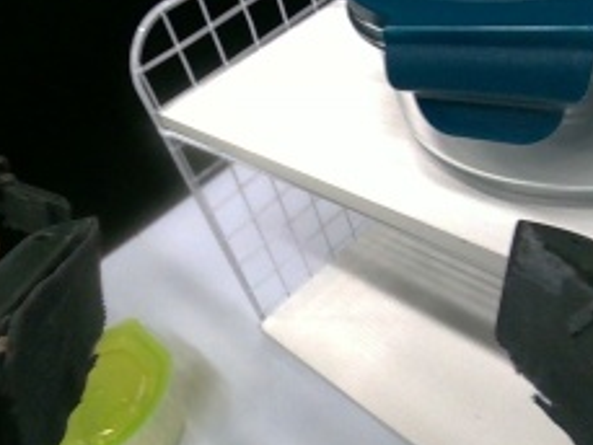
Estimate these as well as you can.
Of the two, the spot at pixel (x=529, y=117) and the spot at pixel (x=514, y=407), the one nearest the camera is the spot at pixel (x=529, y=117).
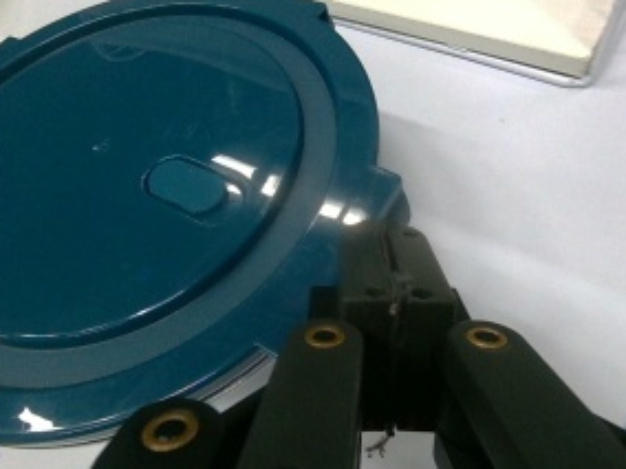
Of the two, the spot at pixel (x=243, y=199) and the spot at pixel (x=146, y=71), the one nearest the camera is the spot at pixel (x=243, y=199).
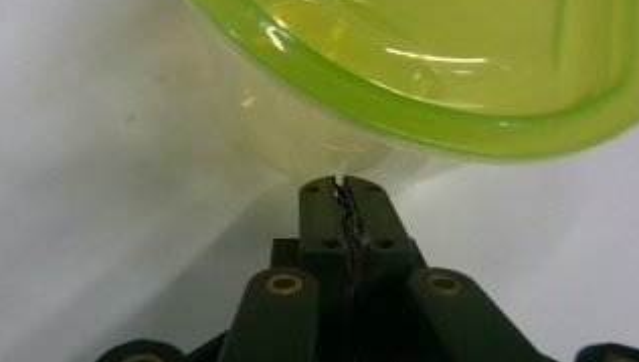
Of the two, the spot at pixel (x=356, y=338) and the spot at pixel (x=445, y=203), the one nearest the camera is the spot at pixel (x=356, y=338).
